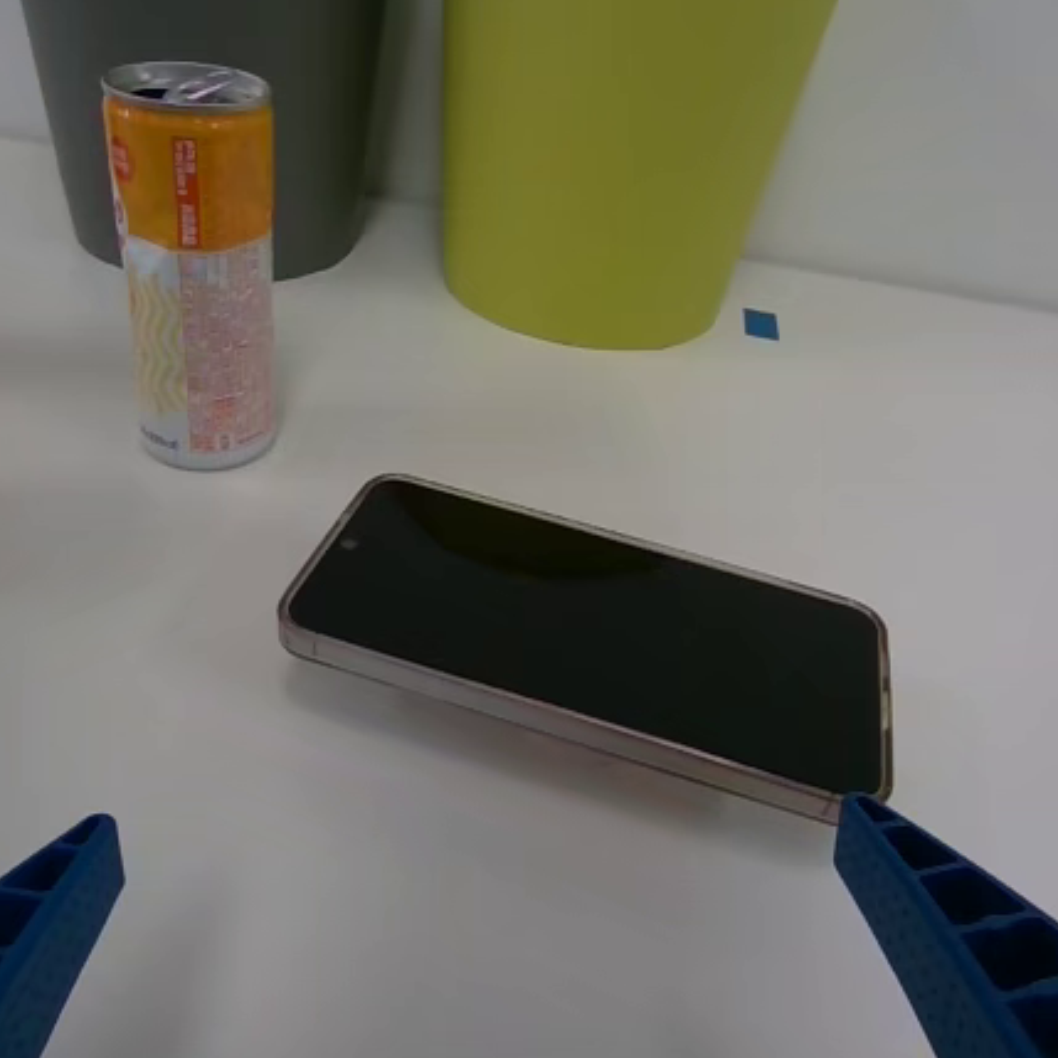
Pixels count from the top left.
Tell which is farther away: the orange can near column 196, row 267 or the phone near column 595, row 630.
orange can
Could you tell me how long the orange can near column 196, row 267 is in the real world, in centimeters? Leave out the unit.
13.9
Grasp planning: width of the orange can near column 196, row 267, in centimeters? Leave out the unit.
4.9
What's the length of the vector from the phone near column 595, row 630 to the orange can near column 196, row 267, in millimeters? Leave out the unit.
176
